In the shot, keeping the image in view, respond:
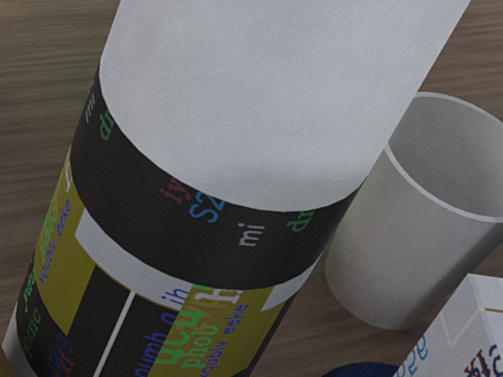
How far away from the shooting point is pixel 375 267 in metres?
0.516

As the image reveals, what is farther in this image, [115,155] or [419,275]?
[419,275]

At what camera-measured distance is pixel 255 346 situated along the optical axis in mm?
397

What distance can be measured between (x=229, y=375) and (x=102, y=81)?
11.3cm

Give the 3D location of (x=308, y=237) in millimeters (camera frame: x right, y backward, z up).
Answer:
(17, -355, -14)

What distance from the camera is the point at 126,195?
13.61 inches

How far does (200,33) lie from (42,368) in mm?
155

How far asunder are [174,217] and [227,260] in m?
0.021

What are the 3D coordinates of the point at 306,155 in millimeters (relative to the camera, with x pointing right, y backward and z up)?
(15, -322, 9)

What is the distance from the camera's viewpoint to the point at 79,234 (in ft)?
1.208

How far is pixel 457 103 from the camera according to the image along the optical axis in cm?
53.0

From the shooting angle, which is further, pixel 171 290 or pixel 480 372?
pixel 171 290

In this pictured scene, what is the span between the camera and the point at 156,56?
31.8cm

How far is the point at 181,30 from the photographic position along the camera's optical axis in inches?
12.10

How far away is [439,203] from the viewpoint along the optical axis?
18.74 inches

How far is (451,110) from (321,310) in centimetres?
10.6

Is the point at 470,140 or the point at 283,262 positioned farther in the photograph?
the point at 470,140
